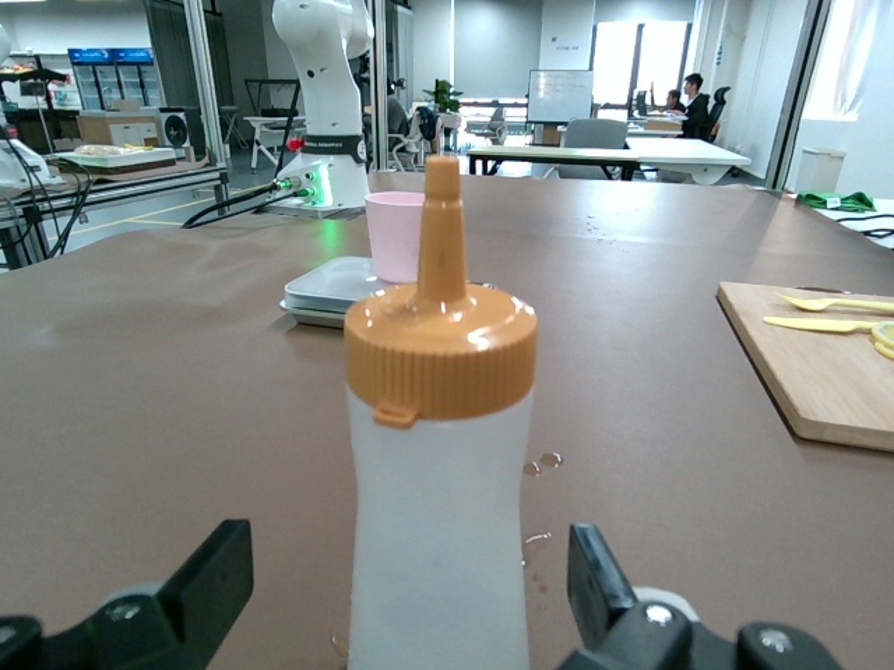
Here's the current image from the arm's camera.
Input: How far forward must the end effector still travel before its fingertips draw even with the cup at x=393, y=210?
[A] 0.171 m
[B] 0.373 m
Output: B
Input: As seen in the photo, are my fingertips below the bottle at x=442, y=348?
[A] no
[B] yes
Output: B
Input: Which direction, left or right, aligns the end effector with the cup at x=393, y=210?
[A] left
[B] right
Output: A
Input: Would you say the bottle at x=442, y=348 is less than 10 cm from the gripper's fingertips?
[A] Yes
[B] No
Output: A
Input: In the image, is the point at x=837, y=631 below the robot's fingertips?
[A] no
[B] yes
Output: B
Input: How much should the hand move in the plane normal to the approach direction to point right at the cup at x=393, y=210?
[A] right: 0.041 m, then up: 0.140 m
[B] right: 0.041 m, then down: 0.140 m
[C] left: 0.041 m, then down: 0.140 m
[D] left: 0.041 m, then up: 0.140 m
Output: D
